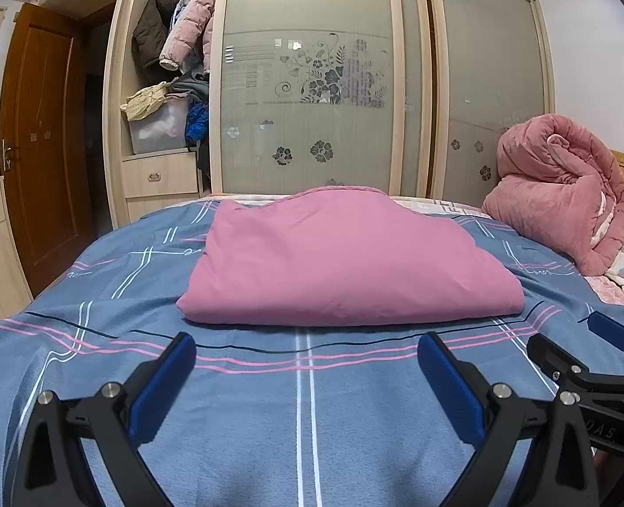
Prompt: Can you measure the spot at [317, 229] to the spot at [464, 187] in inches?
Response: 43.0 in.

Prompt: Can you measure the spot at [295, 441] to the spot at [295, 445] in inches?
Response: 0.2 in.

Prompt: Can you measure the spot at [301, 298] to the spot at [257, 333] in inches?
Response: 2.9 in.

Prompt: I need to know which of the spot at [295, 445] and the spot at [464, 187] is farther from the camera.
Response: The spot at [464, 187].

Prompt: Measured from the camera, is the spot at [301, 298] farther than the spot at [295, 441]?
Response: Yes.

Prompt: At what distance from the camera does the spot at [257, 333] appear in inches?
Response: 12.9 in.

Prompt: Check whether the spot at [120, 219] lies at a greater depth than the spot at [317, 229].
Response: Yes.

